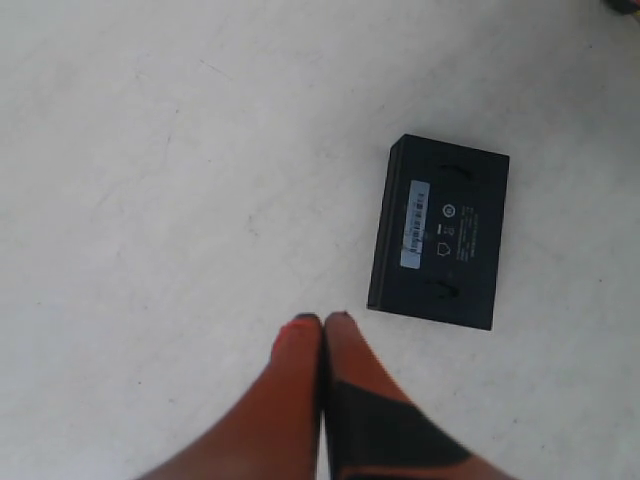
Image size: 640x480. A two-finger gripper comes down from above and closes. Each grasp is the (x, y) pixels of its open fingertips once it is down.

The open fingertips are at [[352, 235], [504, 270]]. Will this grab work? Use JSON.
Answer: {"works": true}

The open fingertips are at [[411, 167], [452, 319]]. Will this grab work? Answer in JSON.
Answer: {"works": false, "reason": "too_narrow"}

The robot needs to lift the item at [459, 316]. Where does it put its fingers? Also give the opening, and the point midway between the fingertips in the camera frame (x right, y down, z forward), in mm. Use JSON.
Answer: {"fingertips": [[358, 220], [505, 248]], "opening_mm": 74, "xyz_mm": [55, 8, 239]}

